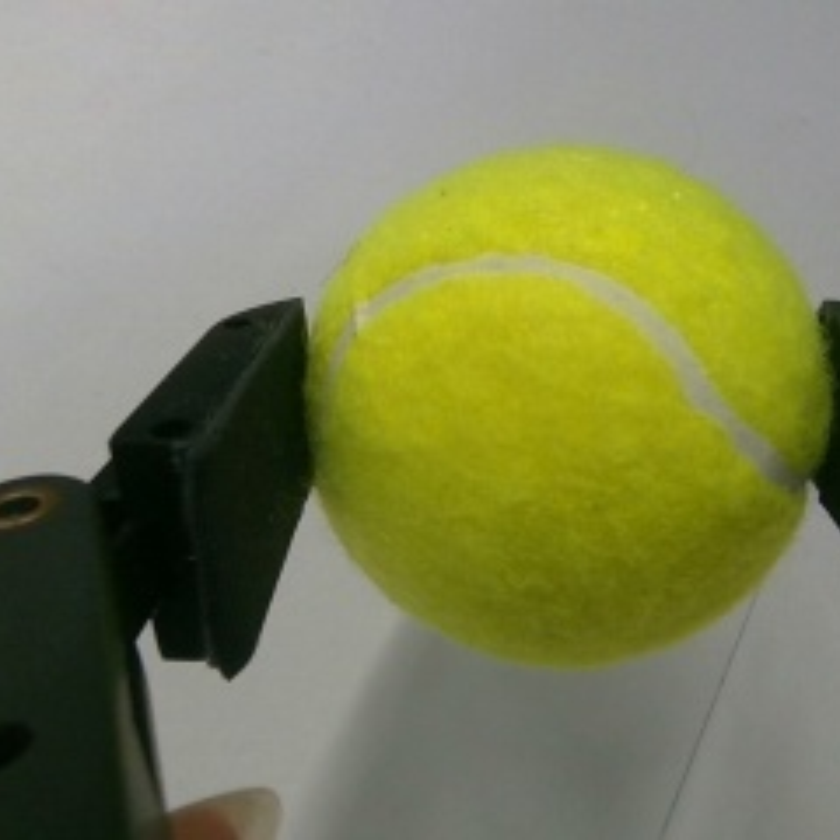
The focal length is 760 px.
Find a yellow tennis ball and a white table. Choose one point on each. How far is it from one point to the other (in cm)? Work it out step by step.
Yellow tennis ball: pixel (568, 411), depth ≈ 8.6 cm
White table: pixel (33, 211), depth ≈ 21.2 cm
Difference in the image plane ≈ 15.2 cm
Depth difference = 21.2 − 8.6 = 12.6 cm
Total distance = √(difference in the image plane² + depth difference²) = √(15.2² + 12.6²) = 19.7 cm
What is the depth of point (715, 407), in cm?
8.8
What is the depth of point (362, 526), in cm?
10.0
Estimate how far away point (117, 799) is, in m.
0.047
